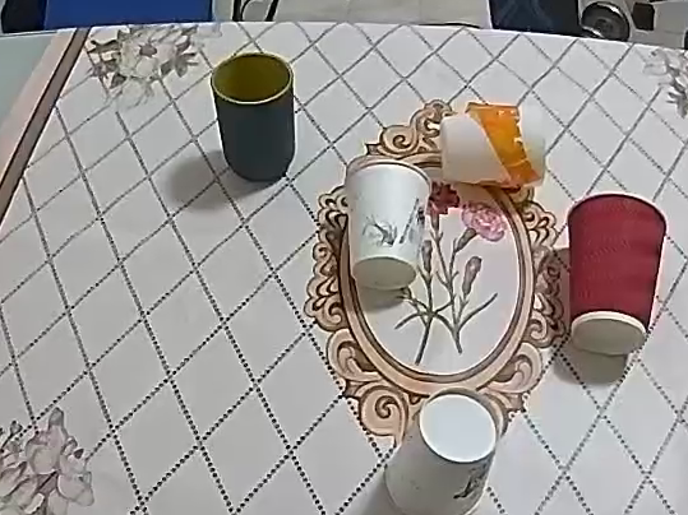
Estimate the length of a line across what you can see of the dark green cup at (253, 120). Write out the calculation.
Real size ≈ 11.7 cm
Endpoints: (251, 52), (255, 179)
Size in pixels = √((255 − 251)² + (179 − 52)²) = 127 px
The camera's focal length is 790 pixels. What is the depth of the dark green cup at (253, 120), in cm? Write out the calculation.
Distance = focal length × real size / size in pixels = 790 × 11.7 / 127 = 72.8 cm
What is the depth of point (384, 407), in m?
0.59
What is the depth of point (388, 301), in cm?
64.6
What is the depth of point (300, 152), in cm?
75.1
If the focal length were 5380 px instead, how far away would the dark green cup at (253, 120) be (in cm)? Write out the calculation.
Distance = focal length × real size / size in pixels = 5380 × 11.7 / 127 = 495.6 cm
